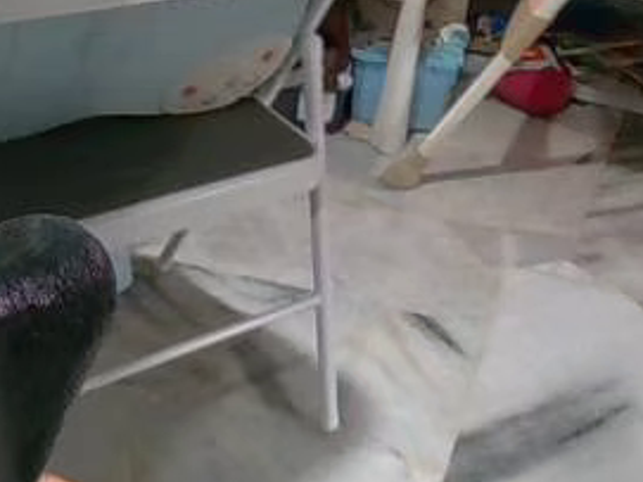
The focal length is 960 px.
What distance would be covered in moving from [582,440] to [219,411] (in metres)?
0.47

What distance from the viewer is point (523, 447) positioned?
4.056 ft

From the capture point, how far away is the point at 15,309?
0.262 ft

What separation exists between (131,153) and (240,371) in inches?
16.92

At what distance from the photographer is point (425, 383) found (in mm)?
1322

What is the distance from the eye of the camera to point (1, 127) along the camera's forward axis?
35.83 inches

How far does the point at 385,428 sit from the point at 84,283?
3.840 ft

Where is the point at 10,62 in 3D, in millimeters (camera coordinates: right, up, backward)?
(-276, 158, -839)

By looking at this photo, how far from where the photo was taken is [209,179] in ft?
3.12

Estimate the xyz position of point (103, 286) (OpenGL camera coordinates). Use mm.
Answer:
(-23, -5, -102)

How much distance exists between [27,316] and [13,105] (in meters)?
0.86

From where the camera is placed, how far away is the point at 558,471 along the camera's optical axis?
3.959 ft

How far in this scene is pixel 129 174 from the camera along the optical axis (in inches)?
36.75

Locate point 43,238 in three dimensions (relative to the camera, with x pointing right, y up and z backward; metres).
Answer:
(-0.026, 0.000, -0.090)

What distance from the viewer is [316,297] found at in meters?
1.16

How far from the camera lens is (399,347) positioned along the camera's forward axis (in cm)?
138.1
